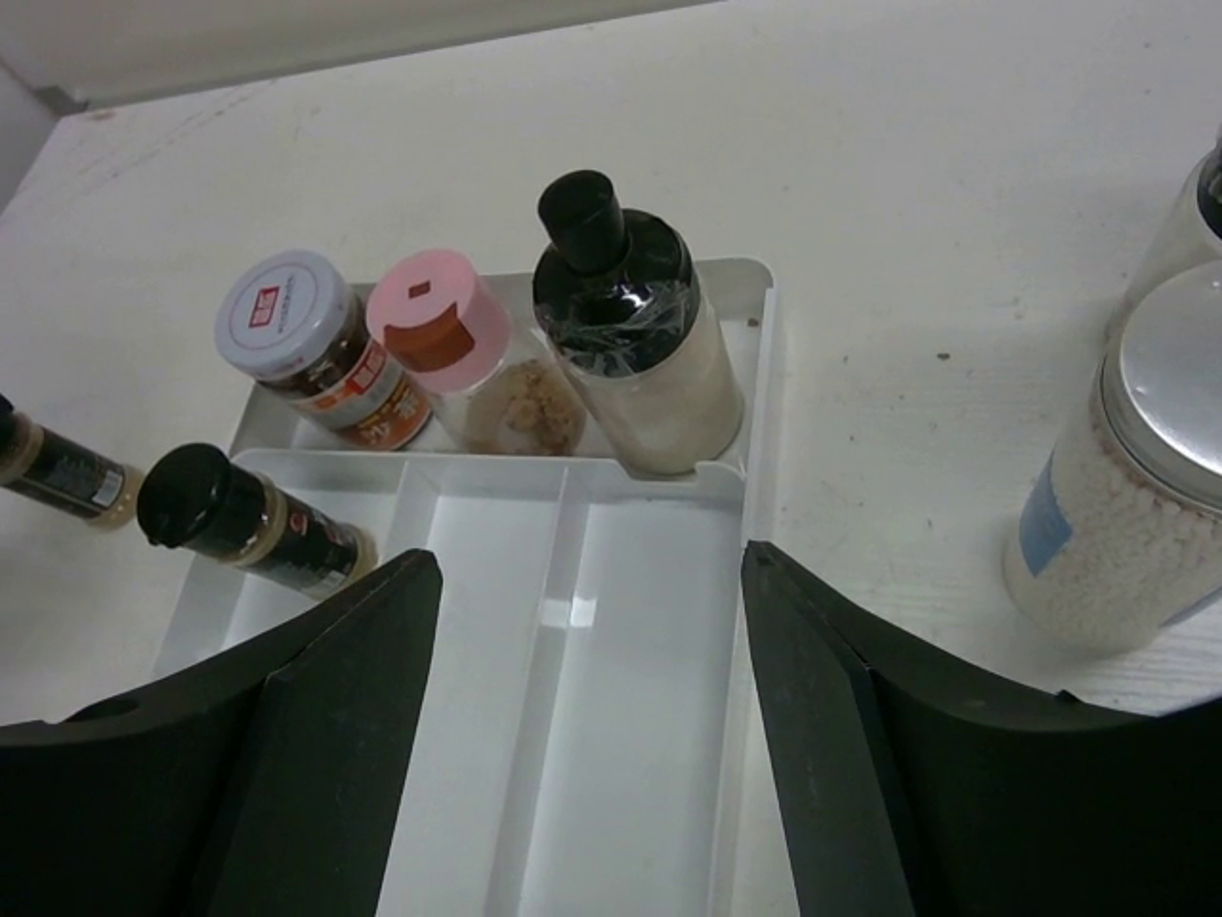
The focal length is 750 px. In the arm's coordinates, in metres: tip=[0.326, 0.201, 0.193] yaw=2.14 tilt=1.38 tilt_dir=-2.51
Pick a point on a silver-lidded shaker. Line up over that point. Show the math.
Silver-lidded shaker: at (1165, 461)
Where the gripper would land: (726, 705)
Gap right in the picture ≈ 0.116 m
Gap up in the picture ≈ 0.018 m
Picture right, in the arm's axes = (cos(yaw), sin(yaw)) = (cos(2.14), sin(2.14)) = (-0.539, 0.842)
Picture up, in the arm's axes = (-sin(yaw), cos(yaw)) = (-0.842, -0.539)
Move = gap right × picture right + gap up × picture up = 0.116 × (-0.539, 0.842) + 0.018 × (-0.842, -0.539) = (-0.078, 0.088) m
Goal = tip + move = (0.326, 0.201) + (-0.078, 0.088) = (0.248, 0.289) m
Distance to move = √((-0.078)² + 0.088²) = 0.118 m
Lined up already (within 0.02 m)? 0.118 ≥ 0.02, so no
